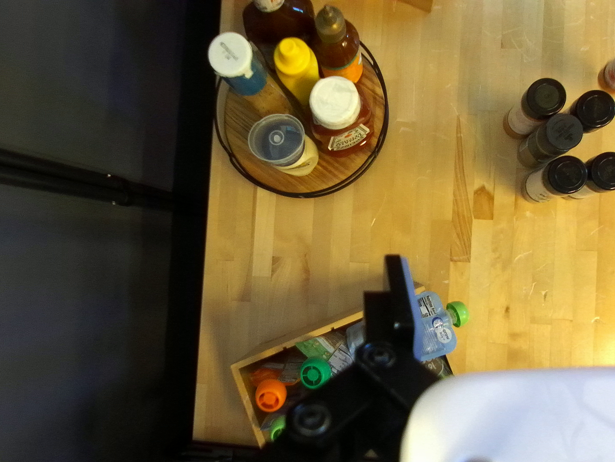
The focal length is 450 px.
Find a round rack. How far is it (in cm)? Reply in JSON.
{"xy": [338, 170], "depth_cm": 62.4}
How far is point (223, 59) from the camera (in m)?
0.421
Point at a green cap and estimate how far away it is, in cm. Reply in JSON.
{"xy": [315, 369], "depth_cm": 48.4}
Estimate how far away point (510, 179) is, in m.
0.626
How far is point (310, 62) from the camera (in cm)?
49.1
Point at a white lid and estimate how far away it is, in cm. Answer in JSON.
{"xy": [335, 96], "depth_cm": 46.8}
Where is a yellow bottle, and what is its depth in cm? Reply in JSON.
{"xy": [295, 61], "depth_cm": 48.2}
